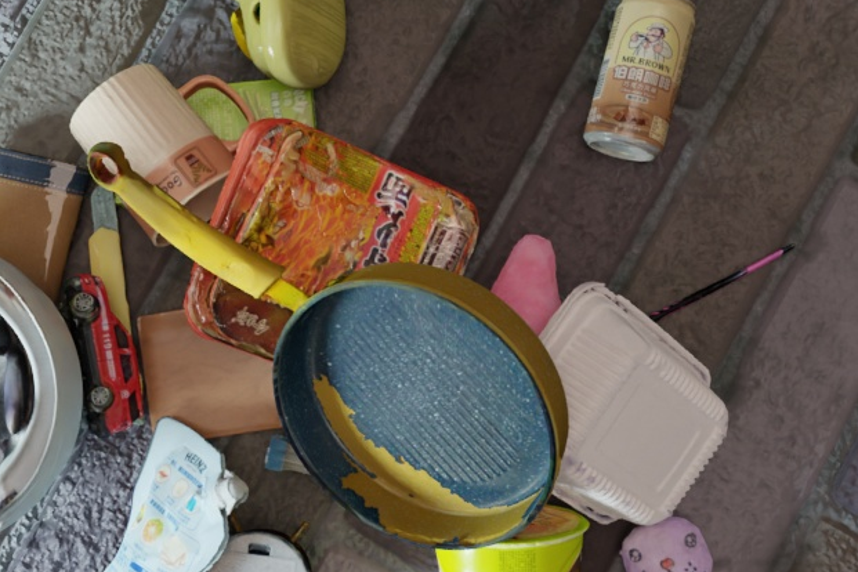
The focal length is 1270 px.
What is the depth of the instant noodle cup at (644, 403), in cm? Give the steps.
Edges: (602, 283), (603, 524)
Real span ≈ 16.4 cm
Span in pixels = sqrt((603 - 602)^2 + (524 - 283)^2) = 241 px
Depth = focal length * real span / span in pixels = 1270 * 16.4 / 241 = 86.4 cm
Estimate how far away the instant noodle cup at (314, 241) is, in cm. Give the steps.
Edges: (225, 182), (464, 272)
Real span ≈ 18.3 cm
Span in pixels = sqrt((464 - 225)^2 + (272 - 182)^2) = 255 px
Depth = focal length * real span / span in pixels = 1270 * 18.3 / 255 = 91.1 cm
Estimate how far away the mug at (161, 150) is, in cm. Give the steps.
Edges: (88, 93), (229, 171)
Real span ≈ 11.6 cm
Span in pixels = sqrt((229 - 88)^2 + (171 - 93)^2) = 161 px
Depth = focal length * real span / span in pixels = 1270 * 11.6 / 161 = 91.5 cm
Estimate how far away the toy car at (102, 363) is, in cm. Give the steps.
Edges: (85, 273), (124, 431)
Real span ≈ 11.9 cm
Span in pixels = sqrt((124 - 85)^2 + (431 - 273)^2) = 163 px
Depth = focal length * real span / span in pixels = 1270 * 11.9 / 163 = 92.7 cm
